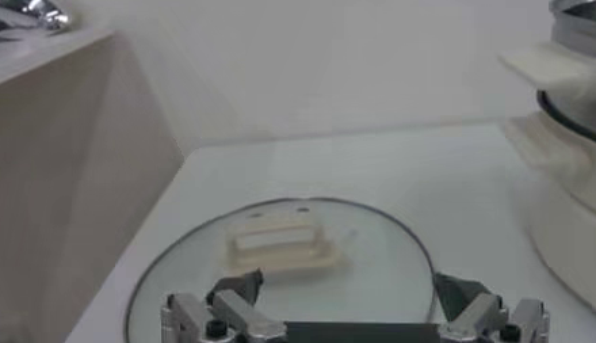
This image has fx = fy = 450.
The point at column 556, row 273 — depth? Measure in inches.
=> The camera is 14.4 in from the point at column 556, row 273.
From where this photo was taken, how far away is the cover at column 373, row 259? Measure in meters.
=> Approximately 0.427 m.
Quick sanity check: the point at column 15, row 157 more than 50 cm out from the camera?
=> yes
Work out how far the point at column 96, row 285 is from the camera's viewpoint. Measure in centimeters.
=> I'd estimate 88.9 cm.
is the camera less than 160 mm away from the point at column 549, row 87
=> no
